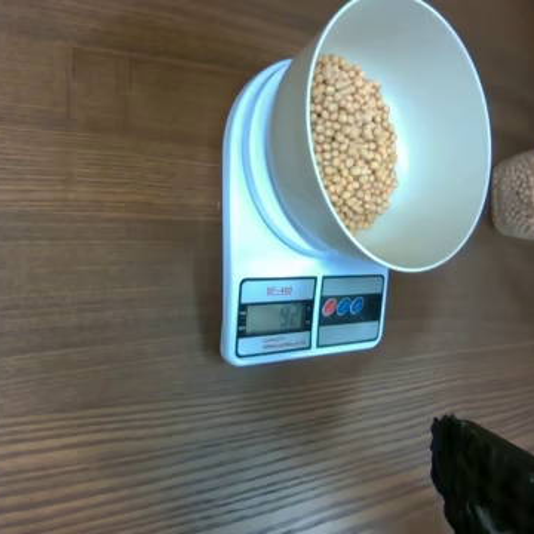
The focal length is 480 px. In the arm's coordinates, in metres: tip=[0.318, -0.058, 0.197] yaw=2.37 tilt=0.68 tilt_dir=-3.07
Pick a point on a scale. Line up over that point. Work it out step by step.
Scale: at (303, 291)
Spot straight below the gripper: (46, 333)
Offset right in the picture ~ 0.174 m
Offset up in the picture ~ 0.026 m
Picture right, in the arm's axes = (cos(yaw), sin(yaw)) = (cos(2.37), sin(2.37)) = (-0.717, 0.697)
Picture up, in the arm's axes = (-sin(yaw), cos(yaw)) = (-0.697, -0.717)
Move = offset right * picture right + offset up * picture up = 0.174 * (-0.717, 0.697) + 0.026 * (-0.697, -0.717) = (-0.143, 0.103) m
Target = tip + move = (0.318, -0.058) + (-0.143, 0.103) = (0.175, 0.045) m
Length of the move = sqrt((-0.143)**2 + 0.103**2) = 0.176 m
Lined up to begin with (within 0.02 m)? 0.176 >= 0.02, so no
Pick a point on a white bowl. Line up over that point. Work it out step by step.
White bowl: at (392, 36)
Spot straight below the gripper: (46, 333)
Offset right in the picture ~ 0.201 m
Offset up in the picture ~ 0.195 m
Picture right, in the arm's axes = (cos(yaw), sin(yaw)) = (cos(2.37), sin(2.37)) = (-0.717, 0.697)
Picture up, in the arm's axes = (-sin(yaw), cos(yaw)) = (-0.697, -0.717)
Move = offset right * picture right + offset up * picture up = 0.201 * (-0.717, 0.697) + 0.195 * (-0.697, -0.717) = (-0.280, 0.000) m
Target = tip + move = (0.318, -0.058) + (-0.280, 0.000) = (0.038, -0.058) m
Length of the move = sqrt((-0.280)**2 + 0.000**2) = 0.280 m
Lined up to begin with (within 0.02 m)? 0.280 >= 0.02, so no
